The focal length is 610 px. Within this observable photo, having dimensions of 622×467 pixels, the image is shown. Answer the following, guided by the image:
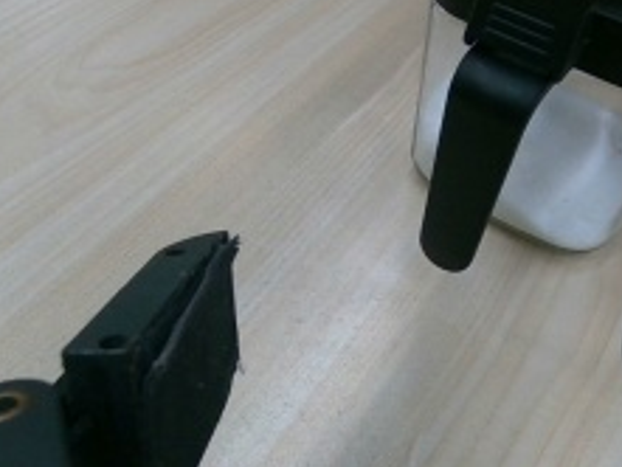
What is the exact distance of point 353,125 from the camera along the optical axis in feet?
0.733

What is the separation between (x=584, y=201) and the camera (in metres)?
0.166

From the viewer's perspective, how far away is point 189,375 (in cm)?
8.1

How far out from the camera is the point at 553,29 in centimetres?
11.7

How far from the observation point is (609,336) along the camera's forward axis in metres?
0.168

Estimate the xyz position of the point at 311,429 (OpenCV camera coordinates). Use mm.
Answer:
(0, 50, 156)

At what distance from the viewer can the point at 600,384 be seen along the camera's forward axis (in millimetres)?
159

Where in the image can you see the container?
(555, 99)

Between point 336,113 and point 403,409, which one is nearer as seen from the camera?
point 403,409

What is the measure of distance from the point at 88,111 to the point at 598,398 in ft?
0.639

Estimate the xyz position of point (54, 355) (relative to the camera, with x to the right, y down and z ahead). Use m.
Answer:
(-0.067, 0.033, 0.172)

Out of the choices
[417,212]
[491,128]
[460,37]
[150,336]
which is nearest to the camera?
[150,336]

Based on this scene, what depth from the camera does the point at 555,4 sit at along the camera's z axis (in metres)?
0.114

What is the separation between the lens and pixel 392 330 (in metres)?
0.173

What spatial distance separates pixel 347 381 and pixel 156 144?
0.110 meters

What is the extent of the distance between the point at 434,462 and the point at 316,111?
0.436 feet

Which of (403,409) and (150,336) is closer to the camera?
(150,336)

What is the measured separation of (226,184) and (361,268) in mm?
56
